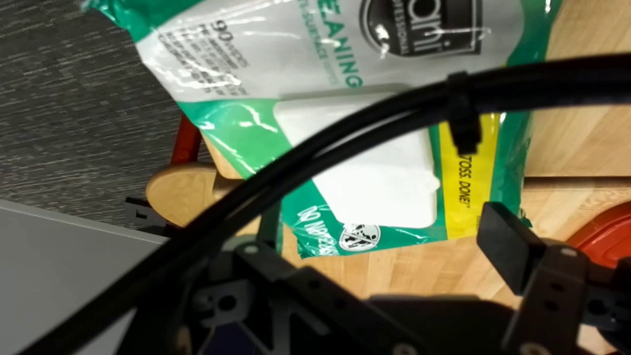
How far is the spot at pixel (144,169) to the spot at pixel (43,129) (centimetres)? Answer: Roughly 44.5cm in a straight line.
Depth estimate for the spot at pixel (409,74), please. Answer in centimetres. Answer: Roughly 12.9cm.
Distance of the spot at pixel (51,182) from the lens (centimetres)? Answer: 196.9cm.
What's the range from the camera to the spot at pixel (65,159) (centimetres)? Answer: It's 180.2cm away.
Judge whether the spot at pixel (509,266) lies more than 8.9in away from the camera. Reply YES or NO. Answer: NO.
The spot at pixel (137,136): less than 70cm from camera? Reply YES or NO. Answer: NO.
